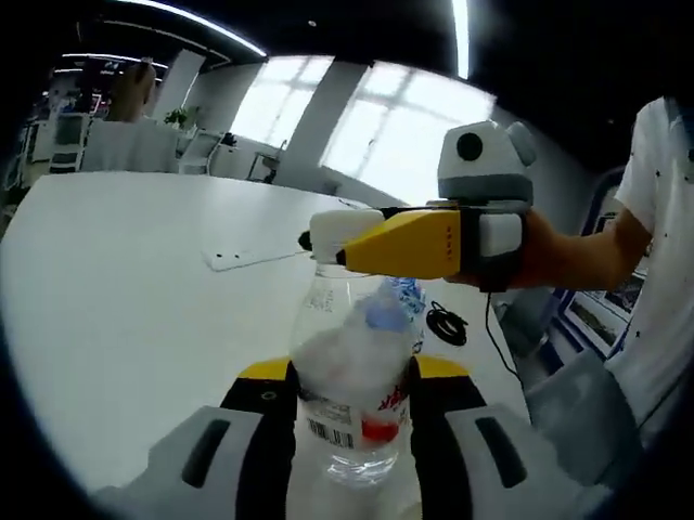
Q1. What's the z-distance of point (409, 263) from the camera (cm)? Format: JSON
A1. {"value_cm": 8.0}

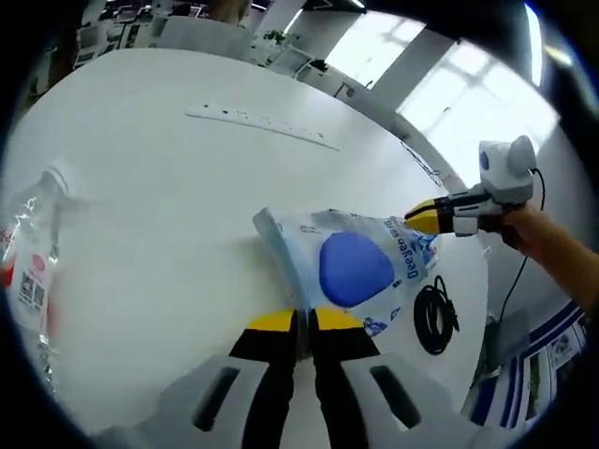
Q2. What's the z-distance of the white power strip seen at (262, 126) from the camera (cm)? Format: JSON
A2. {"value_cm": 28.0}

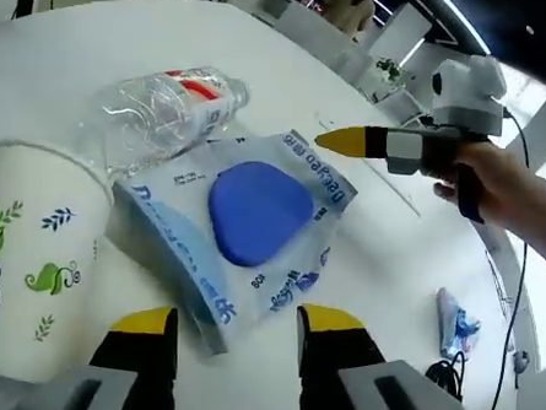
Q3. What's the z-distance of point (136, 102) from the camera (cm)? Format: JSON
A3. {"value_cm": 13.1}

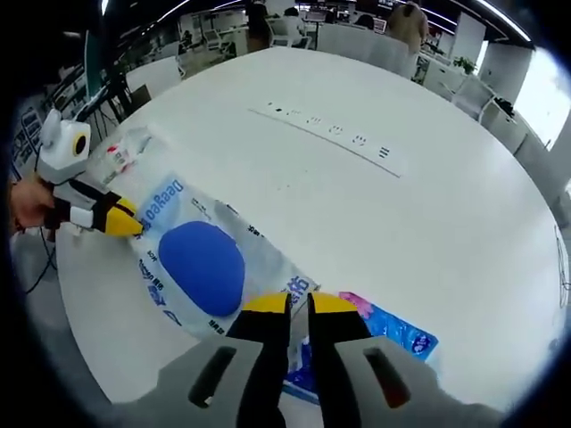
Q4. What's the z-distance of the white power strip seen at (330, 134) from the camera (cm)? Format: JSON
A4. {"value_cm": 27.8}

